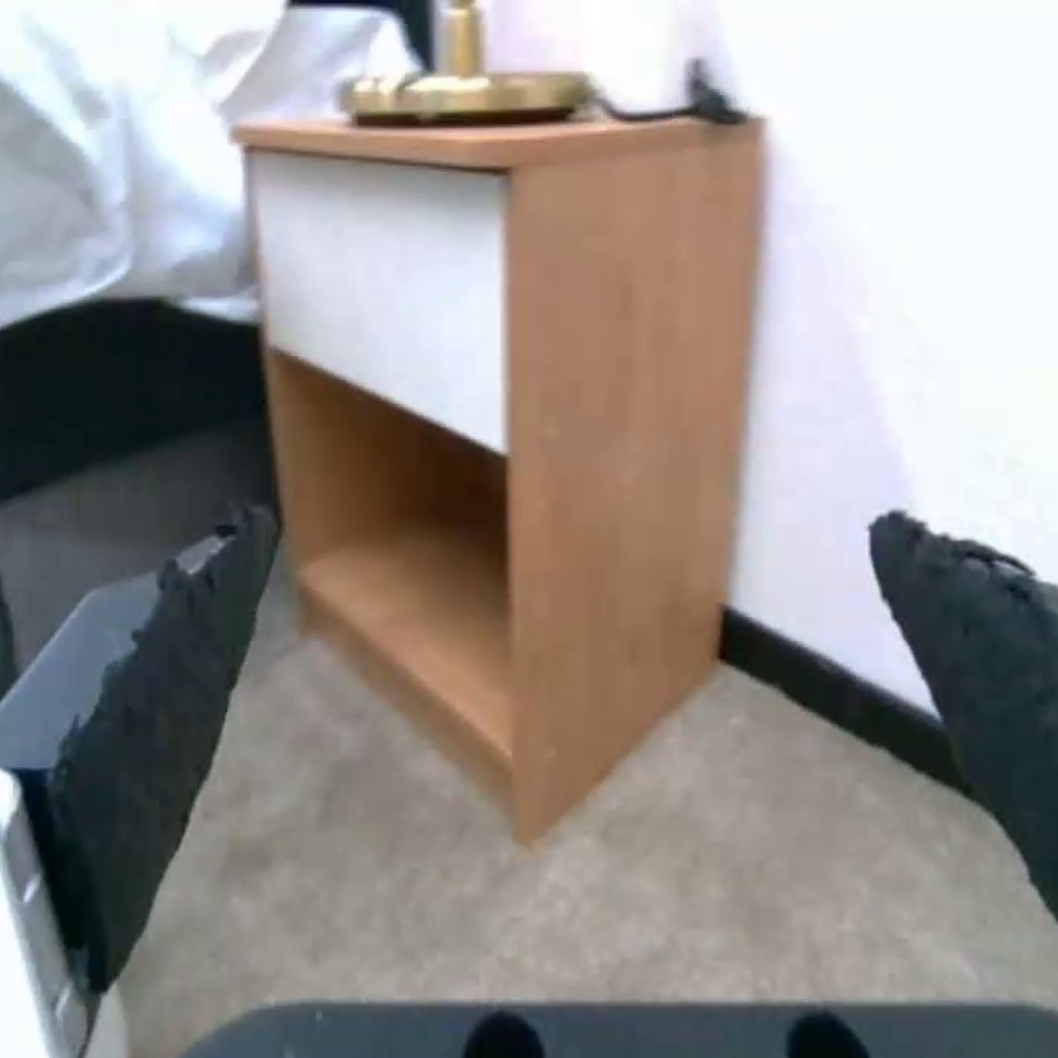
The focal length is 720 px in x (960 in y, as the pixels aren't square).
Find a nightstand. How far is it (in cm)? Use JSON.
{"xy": [514, 419], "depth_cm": 52.1}
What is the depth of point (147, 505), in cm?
89.3
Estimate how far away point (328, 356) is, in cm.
68.8
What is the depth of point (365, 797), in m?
0.684
